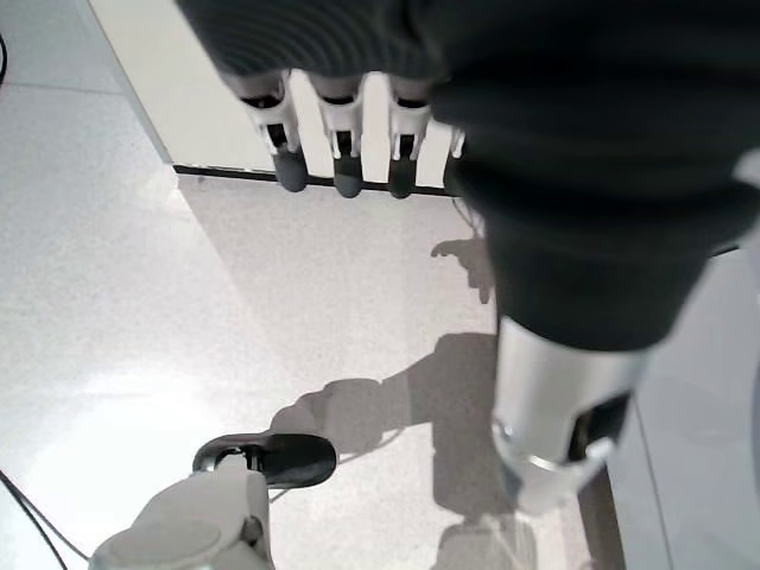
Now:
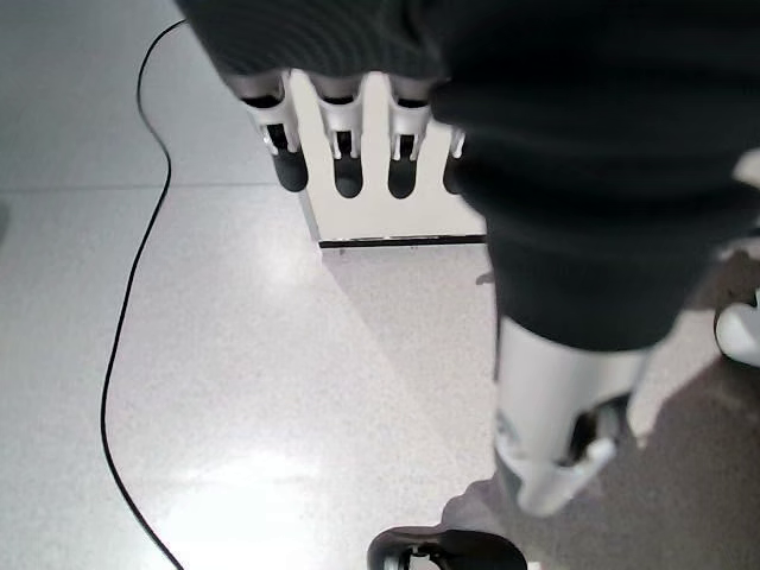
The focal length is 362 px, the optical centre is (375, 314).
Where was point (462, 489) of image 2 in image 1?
[292, 401]
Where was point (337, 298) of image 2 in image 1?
[190, 226]
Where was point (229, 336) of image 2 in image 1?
[64, 256]
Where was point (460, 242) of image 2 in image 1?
[321, 184]
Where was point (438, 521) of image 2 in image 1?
[267, 428]
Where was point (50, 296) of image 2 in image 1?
out of view
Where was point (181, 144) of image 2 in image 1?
[20, 37]
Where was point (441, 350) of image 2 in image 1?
[290, 284]
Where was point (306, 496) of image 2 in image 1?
[140, 410]
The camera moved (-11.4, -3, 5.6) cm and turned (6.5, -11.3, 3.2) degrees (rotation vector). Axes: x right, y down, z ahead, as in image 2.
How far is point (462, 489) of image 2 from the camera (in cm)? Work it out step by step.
Same point in image 1: (292, 401)
Lens distortion: small
Corrected for the turn = (292, 401) rotated by (-6.5, 11.3, -3.2) degrees = (369, 446)
Disparity in x = 369 - 462 = -93 px
Pixels from centre = 369 - 375 = -6 px
Depth = (focal length × move right - pixels from centre × move ahead) / disparity = (362 × (-11.4) - (-6) × 5.6) / (-93) = (-4126.8 - (-33.6)) / (-93) = -4093.2 / (-93) = 44.0 cm
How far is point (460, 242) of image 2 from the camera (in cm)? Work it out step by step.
Same point in image 1: (321, 184)
Lens distortion: small
Corrected for the turn = (321, 184) rotated by (-6.5, 11.3, -3.2) degrees = (388, 231)
Disparity in x = 388 - 460 = -72 px
Pixels from centre = 388 - 375 = 13 px
Depth = (focal length × move right - pixels from centre × move ahead) / disparity = (362 × (-11.4) - 13 × 5.6) / (-72) = (-4126.8 - 72.8) / (-72) = -4199.6 / (-72) = 58.3 cm
